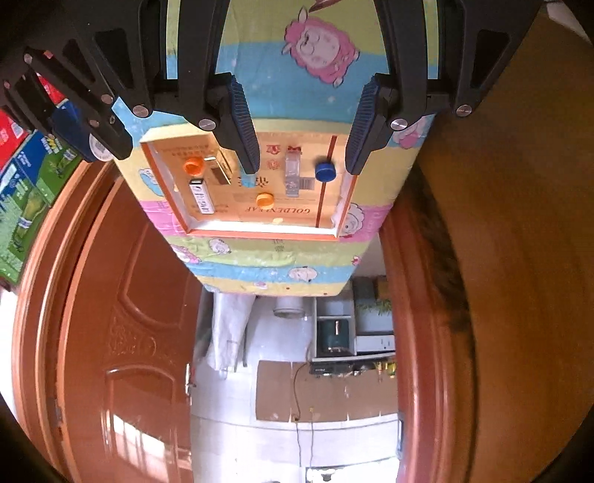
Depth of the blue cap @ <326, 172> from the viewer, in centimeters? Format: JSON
{"answer_cm": 31.6}
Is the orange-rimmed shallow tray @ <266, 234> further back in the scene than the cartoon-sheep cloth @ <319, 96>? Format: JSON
{"answer": true}
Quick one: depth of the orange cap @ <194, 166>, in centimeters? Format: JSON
{"answer_cm": 31.0}
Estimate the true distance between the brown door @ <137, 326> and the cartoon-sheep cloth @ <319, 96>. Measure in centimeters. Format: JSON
{"answer_cm": 92.8}
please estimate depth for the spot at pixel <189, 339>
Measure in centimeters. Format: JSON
{"answer_cm": 102.9}
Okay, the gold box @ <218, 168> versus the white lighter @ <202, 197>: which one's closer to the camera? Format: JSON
{"answer": "gold box"}
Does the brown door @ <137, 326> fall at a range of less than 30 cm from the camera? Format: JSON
{"answer": false}
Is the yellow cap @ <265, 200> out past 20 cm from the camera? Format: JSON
{"answer": true}
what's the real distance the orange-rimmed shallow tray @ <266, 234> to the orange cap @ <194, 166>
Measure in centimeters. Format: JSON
{"answer_cm": 18.6}
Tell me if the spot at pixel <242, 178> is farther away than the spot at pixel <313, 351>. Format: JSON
{"answer": false}
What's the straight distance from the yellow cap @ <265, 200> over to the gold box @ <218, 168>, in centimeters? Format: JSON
{"answer_cm": 10.3}
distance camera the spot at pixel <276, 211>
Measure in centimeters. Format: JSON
{"answer_cm": 40.9}
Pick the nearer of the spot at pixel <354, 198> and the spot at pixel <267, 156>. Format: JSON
{"answer": "spot at pixel <267, 156>"}
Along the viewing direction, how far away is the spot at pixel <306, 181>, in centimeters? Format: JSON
{"answer_cm": 34.8}
